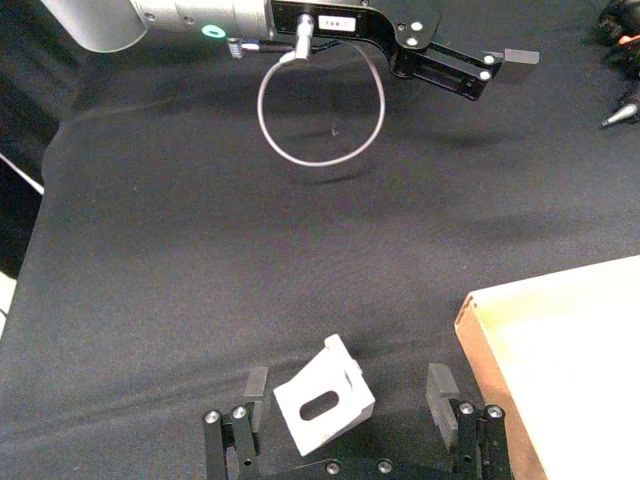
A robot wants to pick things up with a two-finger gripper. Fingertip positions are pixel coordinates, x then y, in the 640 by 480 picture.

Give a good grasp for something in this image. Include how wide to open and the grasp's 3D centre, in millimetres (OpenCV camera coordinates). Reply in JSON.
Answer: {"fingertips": [[317, 323], [366, 475]], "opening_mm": 76, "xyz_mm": [10, 75, 195]}

